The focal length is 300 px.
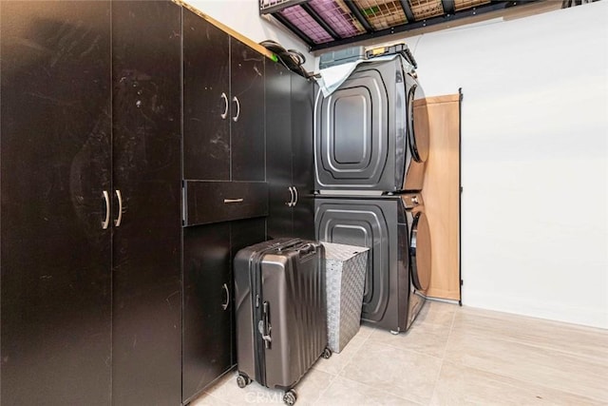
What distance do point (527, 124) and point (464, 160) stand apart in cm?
59

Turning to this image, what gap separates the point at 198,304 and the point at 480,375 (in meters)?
1.77

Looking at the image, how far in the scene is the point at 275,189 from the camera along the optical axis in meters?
2.17

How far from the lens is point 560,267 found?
2.61 metres

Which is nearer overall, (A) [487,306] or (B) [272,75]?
(B) [272,75]

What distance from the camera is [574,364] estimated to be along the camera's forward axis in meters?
1.97

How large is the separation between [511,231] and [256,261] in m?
2.50

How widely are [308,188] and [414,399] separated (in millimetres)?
1666

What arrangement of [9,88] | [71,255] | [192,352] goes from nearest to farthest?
[9,88], [71,255], [192,352]

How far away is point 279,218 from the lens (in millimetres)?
2230

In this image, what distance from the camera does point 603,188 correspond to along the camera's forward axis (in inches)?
96.5

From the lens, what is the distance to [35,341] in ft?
3.19

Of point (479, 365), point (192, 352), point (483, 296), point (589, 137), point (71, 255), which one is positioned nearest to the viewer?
point (71, 255)

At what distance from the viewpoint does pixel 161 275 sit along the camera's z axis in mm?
1378

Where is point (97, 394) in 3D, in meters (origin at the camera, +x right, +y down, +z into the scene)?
(-0.80, 0.73, 1.14)

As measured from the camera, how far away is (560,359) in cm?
203

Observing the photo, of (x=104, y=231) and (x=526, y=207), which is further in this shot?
(x=526, y=207)

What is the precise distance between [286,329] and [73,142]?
1.27 m

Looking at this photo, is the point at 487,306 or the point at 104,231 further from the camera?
the point at 487,306

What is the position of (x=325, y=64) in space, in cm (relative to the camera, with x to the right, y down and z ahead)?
(19, -121, 259)

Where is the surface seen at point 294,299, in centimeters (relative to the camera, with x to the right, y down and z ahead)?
(-6, 54, 164)

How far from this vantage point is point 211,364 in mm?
1639

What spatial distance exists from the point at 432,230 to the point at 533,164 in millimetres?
1059
